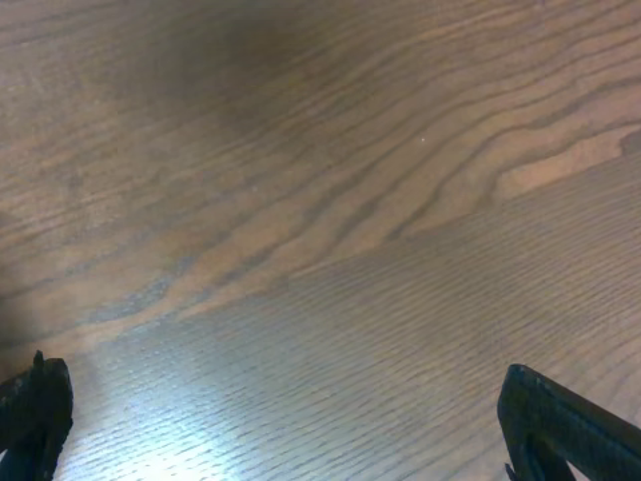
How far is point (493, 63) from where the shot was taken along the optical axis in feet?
0.997

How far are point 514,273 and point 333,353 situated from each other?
134mm

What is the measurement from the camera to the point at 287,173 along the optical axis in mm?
276

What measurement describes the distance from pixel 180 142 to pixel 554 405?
0.243 metres

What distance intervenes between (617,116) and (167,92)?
0.309 metres

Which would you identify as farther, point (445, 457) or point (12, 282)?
point (445, 457)

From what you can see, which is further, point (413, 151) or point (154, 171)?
point (413, 151)

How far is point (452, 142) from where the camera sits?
296 mm

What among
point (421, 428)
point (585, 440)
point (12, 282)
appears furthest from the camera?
point (421, 428)

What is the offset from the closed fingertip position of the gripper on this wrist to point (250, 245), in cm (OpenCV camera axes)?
(-3.6, -3.1, 17.6)

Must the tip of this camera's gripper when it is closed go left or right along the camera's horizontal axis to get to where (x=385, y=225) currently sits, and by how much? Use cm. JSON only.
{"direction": "right", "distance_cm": 5.0}

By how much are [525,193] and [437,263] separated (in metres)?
0.079

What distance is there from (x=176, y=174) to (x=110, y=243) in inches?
2.32

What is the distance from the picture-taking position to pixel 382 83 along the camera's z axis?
289 mm

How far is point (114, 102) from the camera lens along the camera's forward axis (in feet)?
0.848

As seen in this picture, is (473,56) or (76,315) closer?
(76,315)

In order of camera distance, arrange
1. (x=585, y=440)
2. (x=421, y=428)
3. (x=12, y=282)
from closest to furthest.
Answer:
(x=585, y=440) → (x=12, y=282) → (x=421, y=428)

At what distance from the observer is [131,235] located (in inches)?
10.15

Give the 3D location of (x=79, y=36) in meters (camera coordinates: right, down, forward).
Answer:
(-0.150, -0.127, 0.256)

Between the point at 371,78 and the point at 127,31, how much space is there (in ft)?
0.522

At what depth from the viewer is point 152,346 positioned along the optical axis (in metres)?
0.258

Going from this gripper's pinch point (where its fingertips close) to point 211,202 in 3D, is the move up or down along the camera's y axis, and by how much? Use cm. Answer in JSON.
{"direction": "up", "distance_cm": 5.8}

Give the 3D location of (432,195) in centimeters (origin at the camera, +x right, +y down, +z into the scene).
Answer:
(7.3, -3.0, 29.3)

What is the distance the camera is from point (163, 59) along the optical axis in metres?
0.265

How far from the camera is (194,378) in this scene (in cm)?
26.1

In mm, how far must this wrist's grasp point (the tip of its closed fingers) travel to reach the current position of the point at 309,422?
196

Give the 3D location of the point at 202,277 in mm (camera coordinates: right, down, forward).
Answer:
(-74, 23, 264)
